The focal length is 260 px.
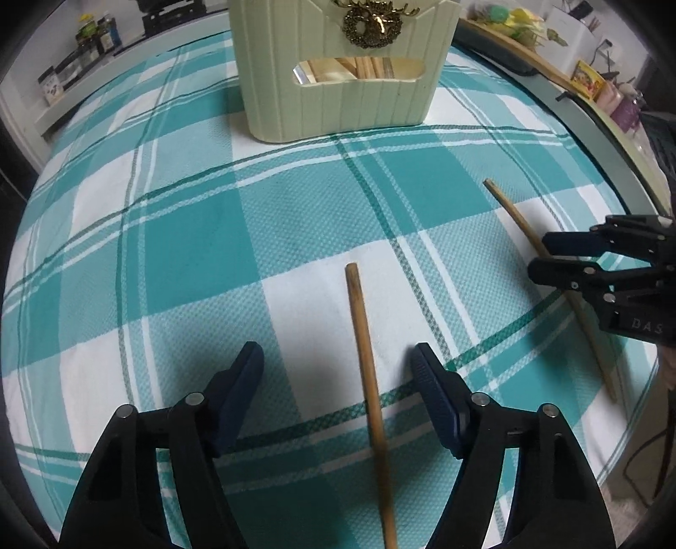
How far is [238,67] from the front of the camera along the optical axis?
12.0 centimetres

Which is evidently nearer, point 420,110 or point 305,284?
point 305,284

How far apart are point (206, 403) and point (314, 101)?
0.181 metres

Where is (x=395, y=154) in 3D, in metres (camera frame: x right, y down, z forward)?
(0.045, -0.094, 0.176)

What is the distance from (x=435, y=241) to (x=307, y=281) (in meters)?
0.080

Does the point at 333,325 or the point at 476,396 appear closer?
the point at 476,396

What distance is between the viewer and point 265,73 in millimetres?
118

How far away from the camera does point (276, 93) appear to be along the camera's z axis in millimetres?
134

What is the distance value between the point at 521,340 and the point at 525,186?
14.5cm

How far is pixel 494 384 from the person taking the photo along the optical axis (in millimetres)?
117

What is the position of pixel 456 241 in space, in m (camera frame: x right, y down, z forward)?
(0.076, -0.024, 0.150)

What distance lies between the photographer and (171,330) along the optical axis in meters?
0.119

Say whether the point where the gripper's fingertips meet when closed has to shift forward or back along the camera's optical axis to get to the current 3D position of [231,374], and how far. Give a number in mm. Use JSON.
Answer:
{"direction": "back", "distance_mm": 44}

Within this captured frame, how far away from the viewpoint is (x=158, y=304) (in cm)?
12.4

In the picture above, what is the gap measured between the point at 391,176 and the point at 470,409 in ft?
0.488

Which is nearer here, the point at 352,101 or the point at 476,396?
the point at 476,396

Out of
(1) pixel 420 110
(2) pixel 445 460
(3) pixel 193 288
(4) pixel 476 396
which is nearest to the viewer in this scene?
(4) pixel 476 396

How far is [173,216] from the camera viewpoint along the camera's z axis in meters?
0.147

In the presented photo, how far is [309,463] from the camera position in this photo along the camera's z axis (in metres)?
0.100

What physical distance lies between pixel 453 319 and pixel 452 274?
0.027 m

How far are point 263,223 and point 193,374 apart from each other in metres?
0.094

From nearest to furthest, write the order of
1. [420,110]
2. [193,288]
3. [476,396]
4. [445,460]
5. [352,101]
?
[476,396]
[445,460]
[193,288]
[352,101]
[420,110]

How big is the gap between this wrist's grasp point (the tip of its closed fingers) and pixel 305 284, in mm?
36

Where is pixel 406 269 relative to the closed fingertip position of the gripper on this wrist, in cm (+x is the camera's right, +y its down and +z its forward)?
(3.9, -4.0, 1.0)

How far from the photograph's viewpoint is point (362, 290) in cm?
13.3

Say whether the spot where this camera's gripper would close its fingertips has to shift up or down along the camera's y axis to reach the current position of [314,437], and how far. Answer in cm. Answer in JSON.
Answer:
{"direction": "down", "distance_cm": 3.9}

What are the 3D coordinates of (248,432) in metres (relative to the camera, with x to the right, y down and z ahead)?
(-0.041, 0.073, 0.104)
